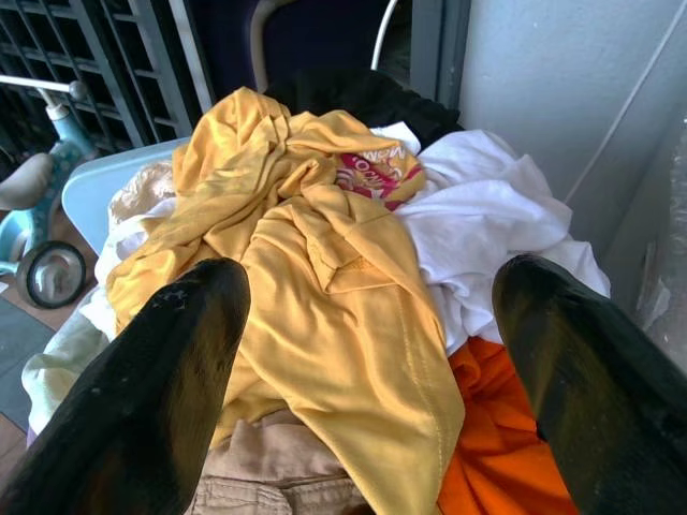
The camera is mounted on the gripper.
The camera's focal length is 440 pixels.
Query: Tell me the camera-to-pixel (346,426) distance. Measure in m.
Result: 0.18 m
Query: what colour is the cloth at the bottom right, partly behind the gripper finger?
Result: it's bright orange.
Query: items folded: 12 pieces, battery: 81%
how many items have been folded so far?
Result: 12 pieces have been folded so far.
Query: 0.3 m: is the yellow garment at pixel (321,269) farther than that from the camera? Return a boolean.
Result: false
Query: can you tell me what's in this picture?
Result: a heap of crumpled clothes in yellow, white, orange, brown and black sits between two dark gripper fingers, with a small wheeled object off to the left.
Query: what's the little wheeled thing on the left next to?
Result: the pile of clothes
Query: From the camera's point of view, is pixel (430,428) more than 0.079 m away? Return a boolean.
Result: true
